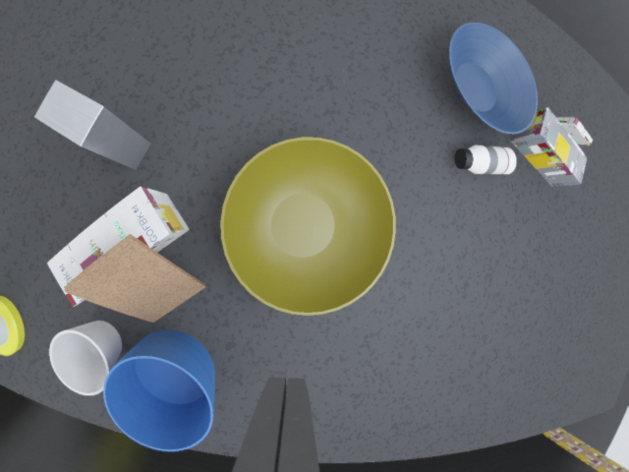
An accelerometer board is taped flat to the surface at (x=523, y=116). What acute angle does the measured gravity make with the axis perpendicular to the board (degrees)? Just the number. 52
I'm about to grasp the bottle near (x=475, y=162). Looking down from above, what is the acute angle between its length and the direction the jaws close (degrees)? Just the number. 5
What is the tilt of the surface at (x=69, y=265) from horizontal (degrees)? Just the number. 0
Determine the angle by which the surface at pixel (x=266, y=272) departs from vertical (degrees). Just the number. 42
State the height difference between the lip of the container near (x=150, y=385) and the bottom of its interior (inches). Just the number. 3.7
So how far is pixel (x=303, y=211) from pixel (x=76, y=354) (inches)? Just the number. 14.0
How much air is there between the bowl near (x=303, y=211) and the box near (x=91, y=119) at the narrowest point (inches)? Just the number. 4.9
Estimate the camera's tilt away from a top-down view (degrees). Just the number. 12
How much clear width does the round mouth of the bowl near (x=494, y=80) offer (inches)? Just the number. 7.0
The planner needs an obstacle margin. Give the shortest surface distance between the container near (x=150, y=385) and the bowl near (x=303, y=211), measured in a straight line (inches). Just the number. 4.0
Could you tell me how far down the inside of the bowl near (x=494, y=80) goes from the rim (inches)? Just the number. 2.1
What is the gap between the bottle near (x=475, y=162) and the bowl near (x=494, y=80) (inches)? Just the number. 1.2
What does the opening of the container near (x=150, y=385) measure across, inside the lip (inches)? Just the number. 4.7
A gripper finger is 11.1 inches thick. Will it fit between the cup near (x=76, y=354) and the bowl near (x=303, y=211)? no
